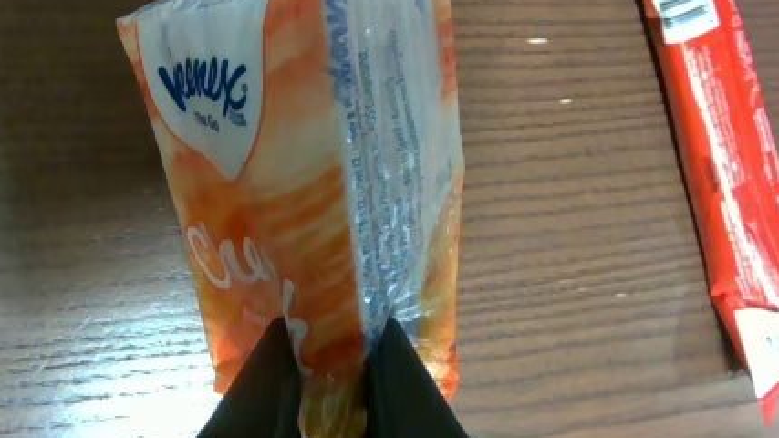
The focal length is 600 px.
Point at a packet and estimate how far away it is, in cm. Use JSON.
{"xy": [747, 227], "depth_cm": 15.9}
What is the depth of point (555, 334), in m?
0.16
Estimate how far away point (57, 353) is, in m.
0.12
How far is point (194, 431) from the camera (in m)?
0.13
